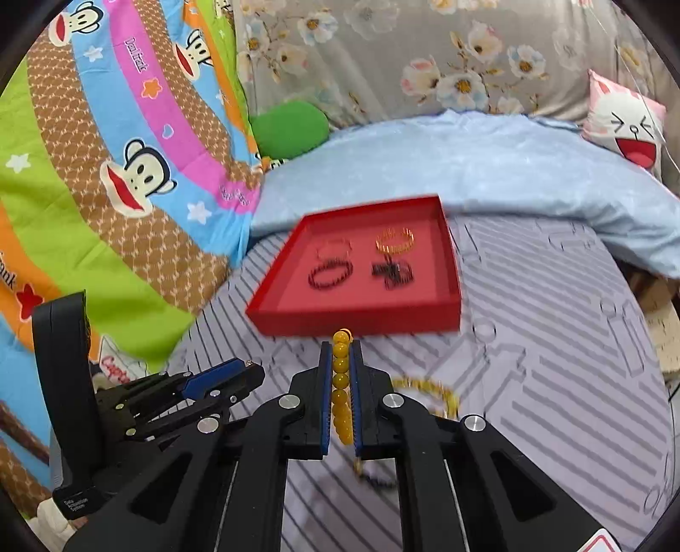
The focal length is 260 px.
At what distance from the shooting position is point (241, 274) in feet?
1.532

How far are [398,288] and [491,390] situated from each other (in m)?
0.169

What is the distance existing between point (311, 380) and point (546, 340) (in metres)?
0.244

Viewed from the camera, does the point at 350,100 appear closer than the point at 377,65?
No

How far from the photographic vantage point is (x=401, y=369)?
240 mm

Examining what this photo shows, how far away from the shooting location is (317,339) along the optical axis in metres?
0.300

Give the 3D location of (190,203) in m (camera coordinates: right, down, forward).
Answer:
(-0.342, -0.187, 0.506)

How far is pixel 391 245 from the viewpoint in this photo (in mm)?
395

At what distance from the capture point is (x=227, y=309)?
39.6cm

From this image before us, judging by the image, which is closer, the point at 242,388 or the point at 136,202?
the point at 242,388

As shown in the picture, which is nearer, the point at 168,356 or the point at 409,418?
the point at 409,418

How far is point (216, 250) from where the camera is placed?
0.515m

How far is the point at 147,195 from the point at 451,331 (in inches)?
24.61

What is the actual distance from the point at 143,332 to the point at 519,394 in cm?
54.2

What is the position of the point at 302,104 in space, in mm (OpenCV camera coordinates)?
(-171, -804, 960)

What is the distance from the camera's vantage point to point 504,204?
358 millimetres

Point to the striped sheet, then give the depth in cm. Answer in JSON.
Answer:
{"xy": [553, 339], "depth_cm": 19.8}

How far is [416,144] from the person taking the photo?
2.261 feet

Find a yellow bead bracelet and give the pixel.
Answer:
[341, 389]
